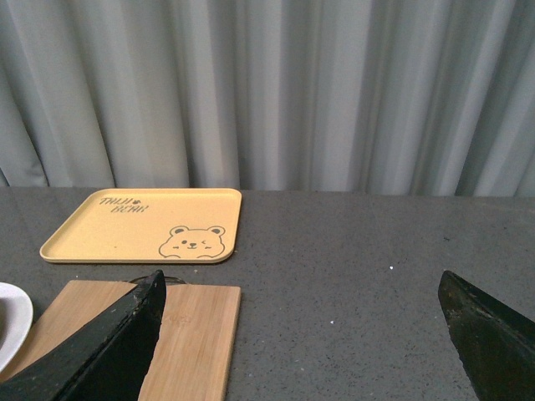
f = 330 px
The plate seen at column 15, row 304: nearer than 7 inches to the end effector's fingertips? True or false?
False
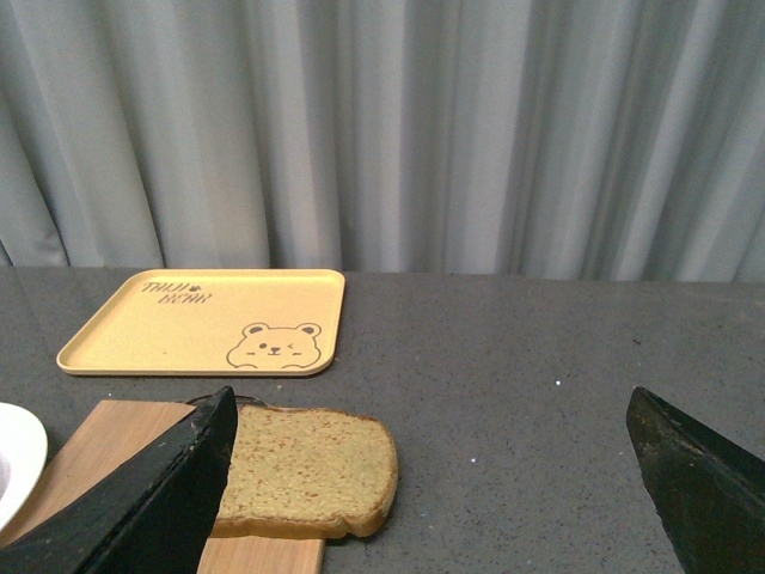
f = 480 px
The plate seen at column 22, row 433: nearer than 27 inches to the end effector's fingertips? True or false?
True
